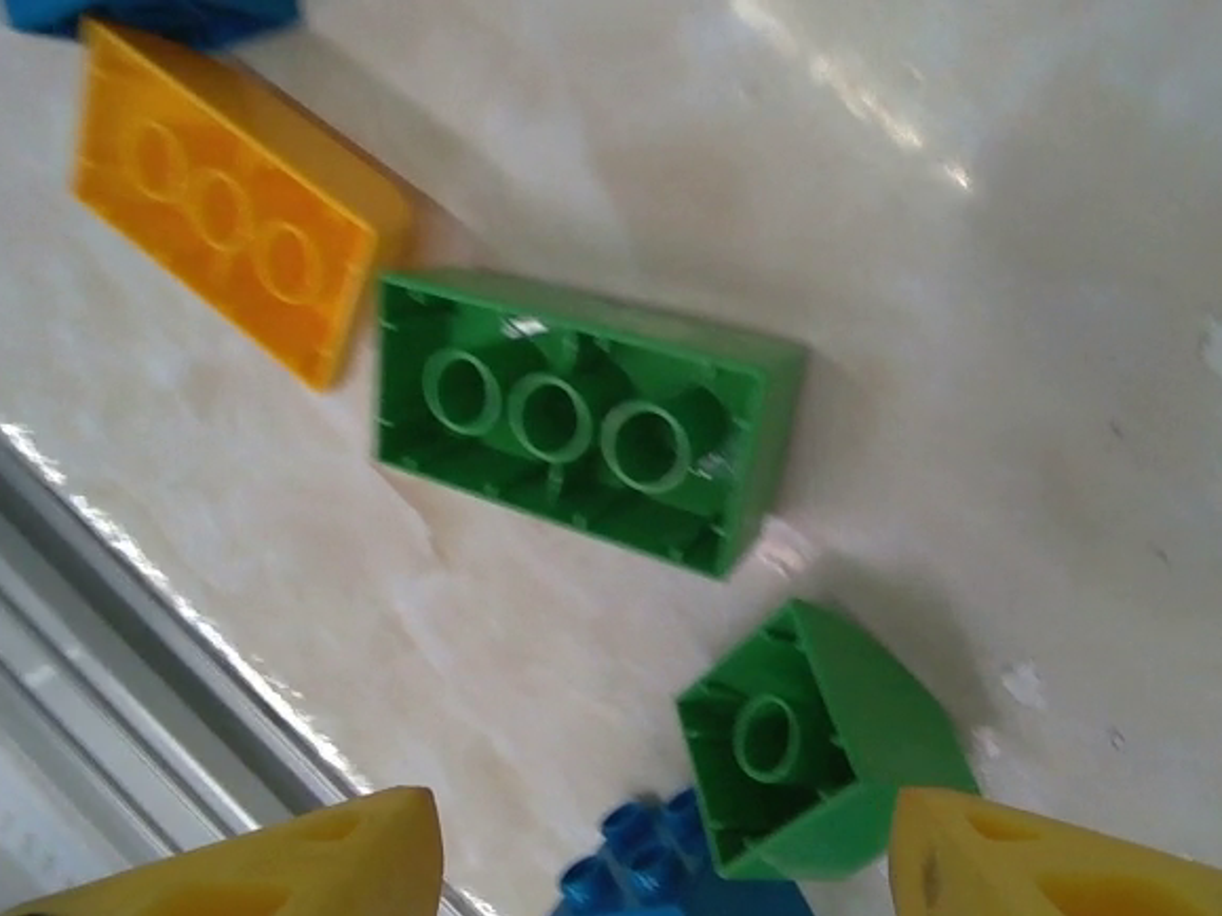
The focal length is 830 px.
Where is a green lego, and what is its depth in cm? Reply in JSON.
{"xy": [809, 727], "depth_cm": 12.6}
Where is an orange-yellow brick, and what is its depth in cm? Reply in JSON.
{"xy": [218, 178], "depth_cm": 13.7}
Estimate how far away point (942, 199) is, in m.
0.11
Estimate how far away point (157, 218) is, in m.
0.14
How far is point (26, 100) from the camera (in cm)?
17.9
